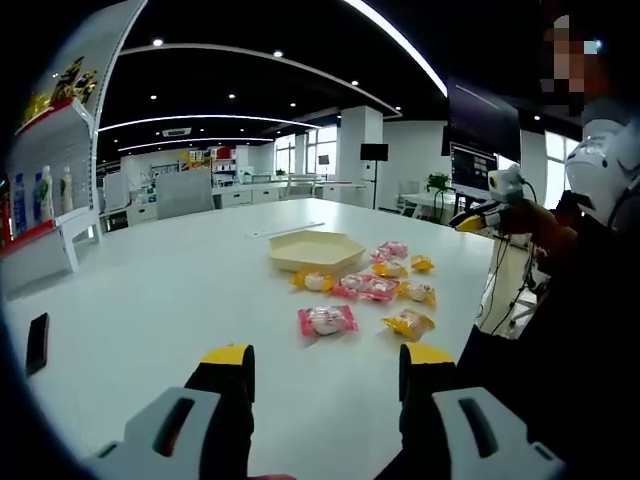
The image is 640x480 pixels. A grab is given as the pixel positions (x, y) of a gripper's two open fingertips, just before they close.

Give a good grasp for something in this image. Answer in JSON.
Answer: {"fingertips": [[291, 323], [361, 324]]}

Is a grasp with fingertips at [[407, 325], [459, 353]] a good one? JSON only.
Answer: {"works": false, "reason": "finger_hits_object"}

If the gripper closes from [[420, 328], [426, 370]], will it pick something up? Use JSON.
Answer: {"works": false, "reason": "finger_hits_object"}

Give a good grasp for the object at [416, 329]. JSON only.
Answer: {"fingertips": [[393, 315], [426, 335]]}

